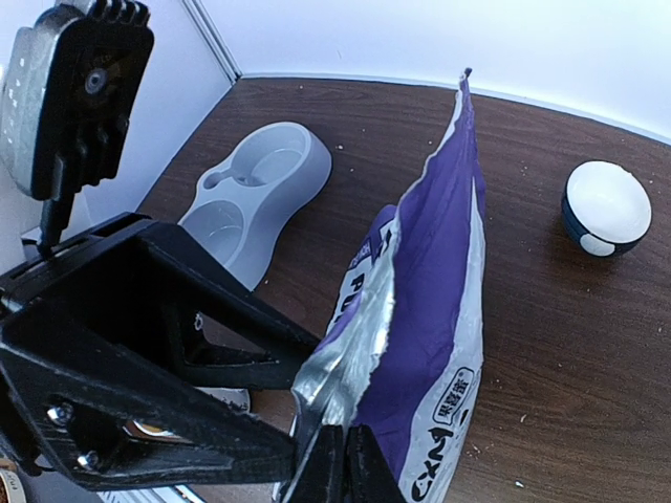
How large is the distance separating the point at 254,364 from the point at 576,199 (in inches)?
14.73

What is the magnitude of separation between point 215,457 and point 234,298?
0.048m

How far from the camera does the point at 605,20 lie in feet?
1.057

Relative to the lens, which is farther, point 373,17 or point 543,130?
point 373,17

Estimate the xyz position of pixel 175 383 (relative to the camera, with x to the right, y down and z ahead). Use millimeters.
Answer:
(-38, 31, 73)

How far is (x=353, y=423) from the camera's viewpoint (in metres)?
0.087

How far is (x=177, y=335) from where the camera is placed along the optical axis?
4.63 inches

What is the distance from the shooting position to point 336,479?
0.066m

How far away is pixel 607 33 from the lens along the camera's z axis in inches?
13.20

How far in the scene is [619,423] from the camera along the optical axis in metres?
0.258

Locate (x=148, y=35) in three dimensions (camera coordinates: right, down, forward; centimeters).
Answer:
(-5.3, -5.8, 7.5)

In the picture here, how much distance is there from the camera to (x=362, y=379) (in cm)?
8.4

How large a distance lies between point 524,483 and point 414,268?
325 millimetres

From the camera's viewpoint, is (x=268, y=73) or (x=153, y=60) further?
(x=268, y=73)

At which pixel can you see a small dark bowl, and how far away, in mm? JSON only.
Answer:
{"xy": [606, 206], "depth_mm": 345}

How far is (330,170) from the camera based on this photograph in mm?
522

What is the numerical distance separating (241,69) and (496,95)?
0.594 m

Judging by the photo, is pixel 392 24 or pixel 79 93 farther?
pixel 392 24
